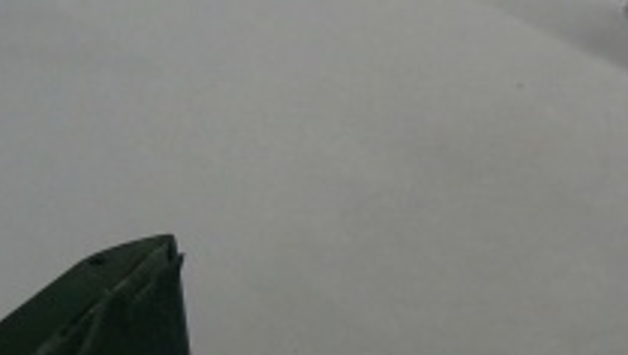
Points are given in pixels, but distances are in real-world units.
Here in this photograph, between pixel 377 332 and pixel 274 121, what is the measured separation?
0.086 metres

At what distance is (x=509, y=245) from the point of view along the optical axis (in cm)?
18.7

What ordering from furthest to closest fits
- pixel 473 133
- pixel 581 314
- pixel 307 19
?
1. pixel 307 19
2. pixel 473 133
3. pixel 581 314

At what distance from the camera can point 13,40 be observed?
271mm

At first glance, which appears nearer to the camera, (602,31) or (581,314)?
(581,314)

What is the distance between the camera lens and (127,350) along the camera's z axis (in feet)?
0.259

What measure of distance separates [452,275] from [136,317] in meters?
0.119

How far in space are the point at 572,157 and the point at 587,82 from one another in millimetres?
36

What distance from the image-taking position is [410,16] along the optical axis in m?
0.255

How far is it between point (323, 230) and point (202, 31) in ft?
0.342

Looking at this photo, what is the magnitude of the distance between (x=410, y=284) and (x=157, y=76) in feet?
0.406

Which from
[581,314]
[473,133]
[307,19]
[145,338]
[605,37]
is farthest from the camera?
[307,19]

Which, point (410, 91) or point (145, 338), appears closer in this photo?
point (145, 338)

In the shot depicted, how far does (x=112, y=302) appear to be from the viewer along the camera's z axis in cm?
7.8

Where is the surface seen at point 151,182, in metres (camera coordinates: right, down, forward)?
(-0.050, 0.002, 0.220)

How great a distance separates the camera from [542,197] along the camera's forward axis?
19.5 cm

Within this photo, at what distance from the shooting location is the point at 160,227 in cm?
20.8

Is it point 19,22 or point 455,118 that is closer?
point 455,118

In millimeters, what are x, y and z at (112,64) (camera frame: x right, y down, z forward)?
(-71, -40, 256)

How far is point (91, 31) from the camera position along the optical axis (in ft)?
0.883

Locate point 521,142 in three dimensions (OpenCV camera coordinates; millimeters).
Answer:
(69, -12, 210)

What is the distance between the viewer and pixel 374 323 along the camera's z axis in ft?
0.583

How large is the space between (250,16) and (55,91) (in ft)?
0.245
